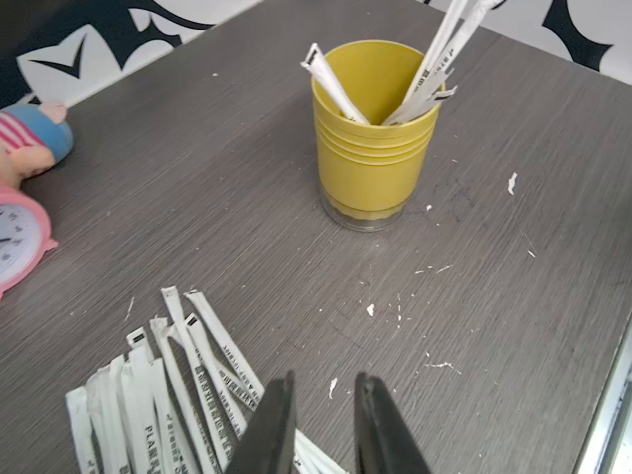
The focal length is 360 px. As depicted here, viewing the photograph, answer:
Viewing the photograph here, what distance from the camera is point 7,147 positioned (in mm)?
397

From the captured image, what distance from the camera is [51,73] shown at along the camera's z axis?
508mm

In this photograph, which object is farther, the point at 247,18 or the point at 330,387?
the point at 247,18

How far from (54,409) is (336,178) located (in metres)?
0.31

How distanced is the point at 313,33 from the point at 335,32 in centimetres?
3.9

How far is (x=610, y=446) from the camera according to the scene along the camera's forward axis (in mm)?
308

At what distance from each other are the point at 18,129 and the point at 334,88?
38.2 cm

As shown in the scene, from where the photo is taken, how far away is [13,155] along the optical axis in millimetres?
400

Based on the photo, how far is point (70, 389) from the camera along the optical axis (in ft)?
1.11

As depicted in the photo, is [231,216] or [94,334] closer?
[94,334]

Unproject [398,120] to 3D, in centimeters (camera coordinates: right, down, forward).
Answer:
(7.3, -9.6, 30.6)

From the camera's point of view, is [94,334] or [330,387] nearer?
[330,387]

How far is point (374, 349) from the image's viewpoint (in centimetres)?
34.8

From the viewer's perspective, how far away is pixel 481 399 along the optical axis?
0.33 m

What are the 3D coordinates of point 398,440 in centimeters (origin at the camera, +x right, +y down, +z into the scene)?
(1.6, 3.6, 7.4)

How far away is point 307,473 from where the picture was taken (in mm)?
303

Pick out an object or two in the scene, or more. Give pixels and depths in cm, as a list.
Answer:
- storage container (373, 146): 30.0 cm

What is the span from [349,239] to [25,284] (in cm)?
34.4
